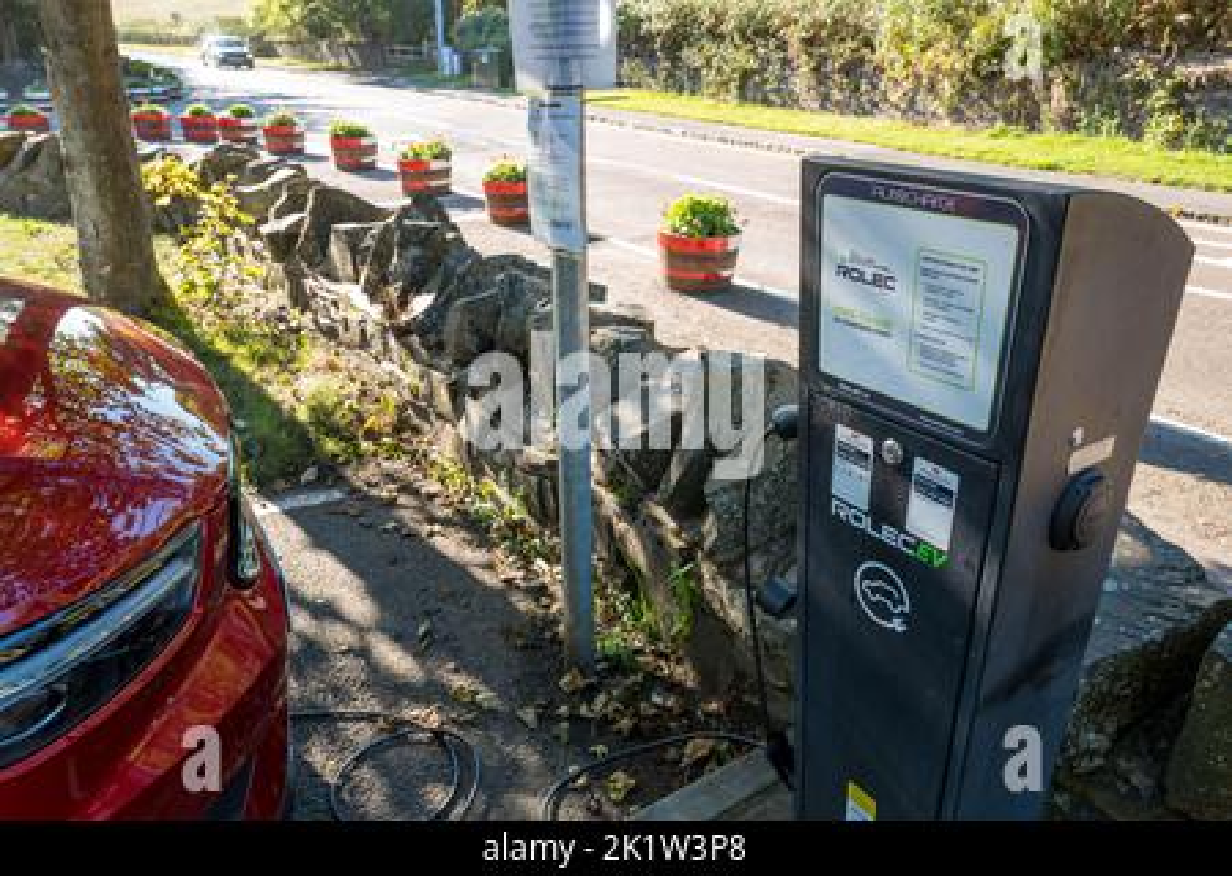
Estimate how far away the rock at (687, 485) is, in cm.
333.6
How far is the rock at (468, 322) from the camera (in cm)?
471.9
